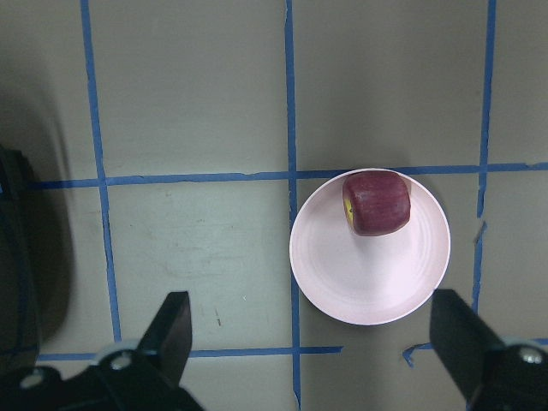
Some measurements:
Say whether the point at x=44, y=149 is located less than 700mm from the camera that shot this. Yes or no?
yes
From the viewpoint of this shot, is the point at x=169, y=202 under 800mm away? Yes or no?
yes
Find a plate and give the pixel.
x=368, y=274
Does the apple fall at a range of less than 200mm from the camera? Yes or no?
no
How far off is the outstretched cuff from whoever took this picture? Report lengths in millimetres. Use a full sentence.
I don't see the outstretched cuff anywhere in the frame.
